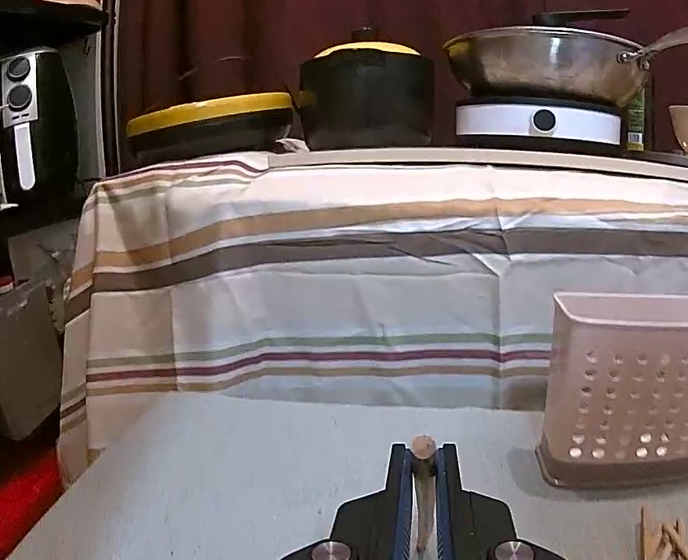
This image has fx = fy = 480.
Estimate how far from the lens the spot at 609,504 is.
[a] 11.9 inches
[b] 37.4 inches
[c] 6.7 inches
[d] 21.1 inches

a

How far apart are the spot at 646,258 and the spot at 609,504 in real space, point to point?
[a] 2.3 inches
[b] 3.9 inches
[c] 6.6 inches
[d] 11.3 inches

d

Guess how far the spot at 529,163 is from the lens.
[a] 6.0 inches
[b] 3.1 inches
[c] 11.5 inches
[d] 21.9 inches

d

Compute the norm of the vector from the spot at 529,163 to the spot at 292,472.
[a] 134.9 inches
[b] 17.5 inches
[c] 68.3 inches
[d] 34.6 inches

b

